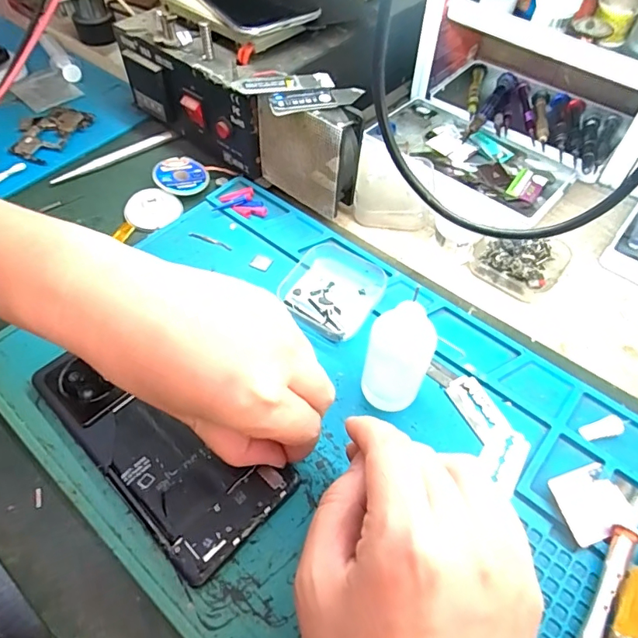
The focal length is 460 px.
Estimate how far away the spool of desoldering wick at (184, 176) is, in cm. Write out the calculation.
Opposite edges: (152, 176), (210, 176)
Actual size ≈ 5.0 cm
Size in pixels = 210 - 152 = 58 px
Depth = focal length × actual size / size in pixels = 460 × 5.0 / 58 = 39.7 cm
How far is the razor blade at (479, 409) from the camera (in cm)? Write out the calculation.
Opposite edges: (458, 377), (504, 439)
Actual size ≈ 4.7 cm
Size in pixels = √((504 - 458)² + (439 - 377)²) = 77 px
Depth = focal length × actual size / size in pixels = 460 × 4.7 / 77 = 28.1 cm
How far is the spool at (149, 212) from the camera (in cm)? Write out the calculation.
Opposite edges: (123, 210), (183, 210)
Actual size ≈ 5.0 cm
Size in pixels = 183 - 123 = 60 px
Depth = focal length × actual size / size in pixels = 460 × 5.0 / 60 = 38.3 cm
